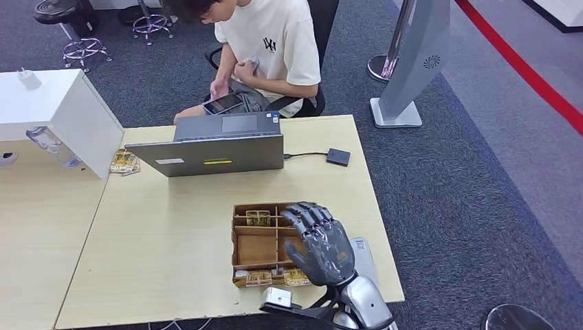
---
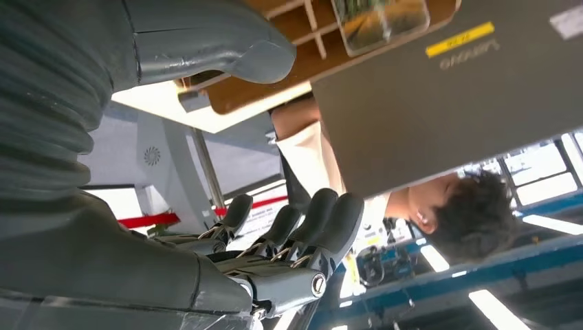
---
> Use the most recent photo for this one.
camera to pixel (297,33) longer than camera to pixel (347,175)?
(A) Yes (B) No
(B) No
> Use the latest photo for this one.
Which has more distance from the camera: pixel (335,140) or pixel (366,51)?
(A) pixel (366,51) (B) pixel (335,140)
(B) pixel (335,140)
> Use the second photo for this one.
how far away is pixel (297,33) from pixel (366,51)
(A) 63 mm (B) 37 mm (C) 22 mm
(B) 37 mm
